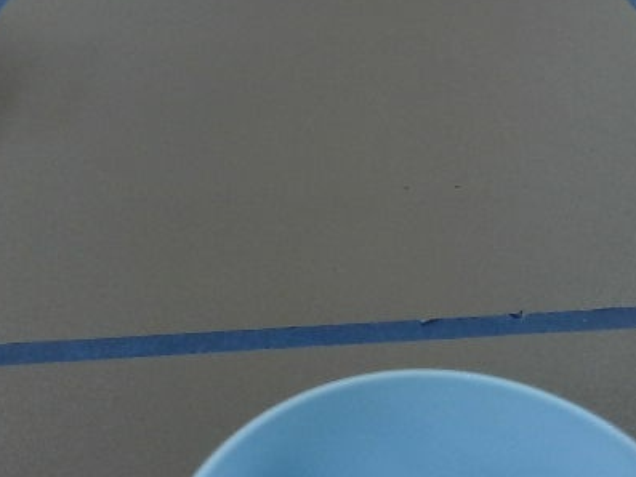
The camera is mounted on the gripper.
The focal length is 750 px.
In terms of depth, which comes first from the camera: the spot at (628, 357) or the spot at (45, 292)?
spot at (628, 357)

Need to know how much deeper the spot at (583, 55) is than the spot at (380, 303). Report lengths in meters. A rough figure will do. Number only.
0.14

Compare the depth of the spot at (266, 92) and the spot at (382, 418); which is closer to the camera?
spot at (382, 418)

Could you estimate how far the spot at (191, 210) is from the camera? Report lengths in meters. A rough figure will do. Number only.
0.31

